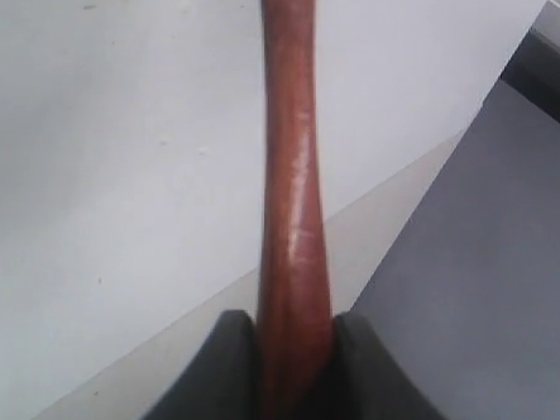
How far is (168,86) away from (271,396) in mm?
203

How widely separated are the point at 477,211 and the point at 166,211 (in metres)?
0.920

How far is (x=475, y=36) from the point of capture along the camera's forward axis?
1.714 feet

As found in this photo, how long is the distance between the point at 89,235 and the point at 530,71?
0.974 metres

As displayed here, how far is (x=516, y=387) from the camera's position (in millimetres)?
1169

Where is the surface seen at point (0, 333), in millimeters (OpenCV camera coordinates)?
(-139, 62, 316)

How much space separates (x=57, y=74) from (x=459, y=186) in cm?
103.4

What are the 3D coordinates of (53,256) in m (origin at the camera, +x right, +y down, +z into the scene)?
(-0.109, 0.022, 0.306)

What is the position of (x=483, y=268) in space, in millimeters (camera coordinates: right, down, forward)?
(385, 111, 1173)

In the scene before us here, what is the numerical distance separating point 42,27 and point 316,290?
0.518ft

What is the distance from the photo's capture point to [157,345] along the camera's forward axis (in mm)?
479

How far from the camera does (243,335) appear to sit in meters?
0.105

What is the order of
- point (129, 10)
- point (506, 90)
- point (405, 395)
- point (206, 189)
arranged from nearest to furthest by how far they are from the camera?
point (405, 395), point (129, 10), point (206, 189), point (506, 90)

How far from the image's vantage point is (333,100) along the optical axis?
1.350 ft

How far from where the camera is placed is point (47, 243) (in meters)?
0.295

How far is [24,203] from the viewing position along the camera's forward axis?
26.6cm

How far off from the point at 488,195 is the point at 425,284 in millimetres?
221

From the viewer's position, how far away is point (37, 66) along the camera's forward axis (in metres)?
0.223

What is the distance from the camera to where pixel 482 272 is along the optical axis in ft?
3.856

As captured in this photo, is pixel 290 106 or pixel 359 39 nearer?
pixel 290 106

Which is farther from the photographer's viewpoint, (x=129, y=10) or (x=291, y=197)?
(x=129, y=10)

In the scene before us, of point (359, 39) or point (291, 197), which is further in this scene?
point (359, 39)

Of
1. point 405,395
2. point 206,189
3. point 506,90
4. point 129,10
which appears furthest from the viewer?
point 506,90
